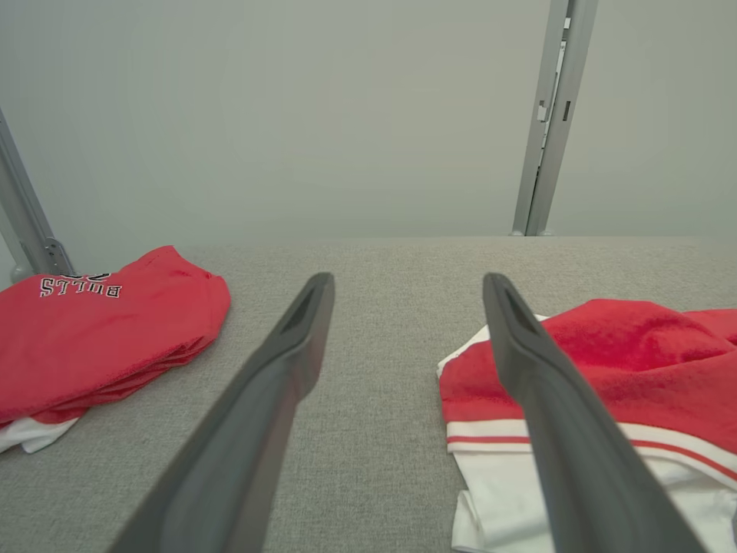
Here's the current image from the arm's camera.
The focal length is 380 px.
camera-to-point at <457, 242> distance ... 46 centimeters
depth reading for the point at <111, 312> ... 30 centimeters
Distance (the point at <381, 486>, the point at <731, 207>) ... 97 centimeters
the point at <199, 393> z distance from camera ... 27 centimeters
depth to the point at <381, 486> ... 21 centimeters
